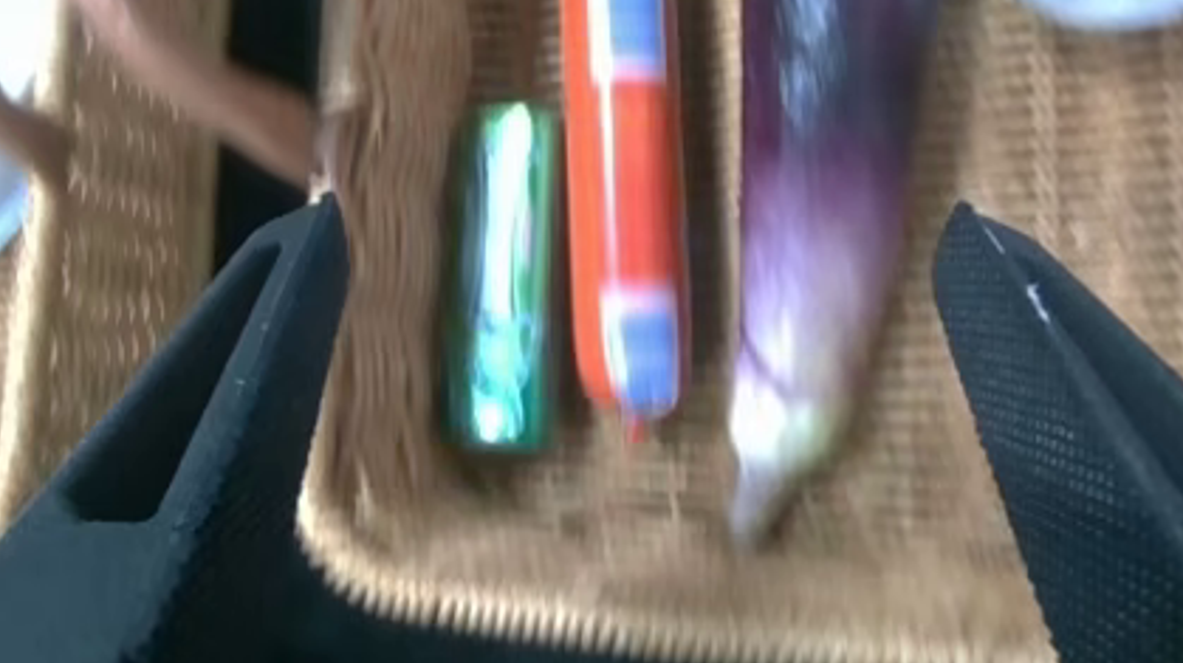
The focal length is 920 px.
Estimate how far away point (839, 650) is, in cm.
15.7
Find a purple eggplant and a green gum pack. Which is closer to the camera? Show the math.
Purple eggplant: pixel (831, 77), depth ~ 19.5 cm
Green gum pack: pixel (503, 275), depth ~ 22.6 cm
Compare the depths: 19.5 < 22.6
Closer: purple eggplant
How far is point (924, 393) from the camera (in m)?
0.219
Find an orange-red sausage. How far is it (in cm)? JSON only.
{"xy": [619, 77], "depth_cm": 21.7}
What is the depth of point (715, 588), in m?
0.185
